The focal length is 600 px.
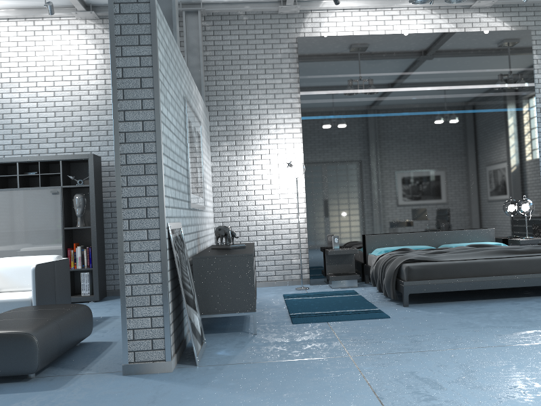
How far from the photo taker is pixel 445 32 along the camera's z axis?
334 inches

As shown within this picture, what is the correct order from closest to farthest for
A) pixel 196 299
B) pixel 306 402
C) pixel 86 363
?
pixel 306 402, pixel 86 363, pixel 196 299

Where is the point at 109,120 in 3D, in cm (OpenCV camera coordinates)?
(-225, -116, 850)

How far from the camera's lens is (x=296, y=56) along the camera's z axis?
857 cm

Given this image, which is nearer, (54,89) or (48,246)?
(48,246)

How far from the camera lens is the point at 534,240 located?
26.0 feet

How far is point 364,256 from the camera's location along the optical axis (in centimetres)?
837

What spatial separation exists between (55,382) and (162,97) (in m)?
1.99

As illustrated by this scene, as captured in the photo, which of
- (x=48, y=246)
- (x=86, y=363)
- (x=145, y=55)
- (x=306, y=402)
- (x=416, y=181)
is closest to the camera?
(x=306, y=402)

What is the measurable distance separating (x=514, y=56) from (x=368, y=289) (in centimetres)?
404

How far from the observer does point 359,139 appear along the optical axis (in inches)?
331

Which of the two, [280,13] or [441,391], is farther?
[280,13]

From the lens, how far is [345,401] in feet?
10.2

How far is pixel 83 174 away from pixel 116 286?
5.29 feet

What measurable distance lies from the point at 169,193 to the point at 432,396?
2.23 m

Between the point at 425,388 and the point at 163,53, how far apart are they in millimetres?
2837

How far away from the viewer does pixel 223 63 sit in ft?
28.1

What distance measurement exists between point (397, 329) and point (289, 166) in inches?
138

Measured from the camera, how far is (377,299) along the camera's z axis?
667cm

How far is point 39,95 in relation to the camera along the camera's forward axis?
8486mm

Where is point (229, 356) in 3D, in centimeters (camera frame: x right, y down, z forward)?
(-29, 110, 433)

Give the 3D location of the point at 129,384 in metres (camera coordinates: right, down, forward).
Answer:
(-0.87, 1.11, 3.74)

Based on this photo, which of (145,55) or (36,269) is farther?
(36,269)
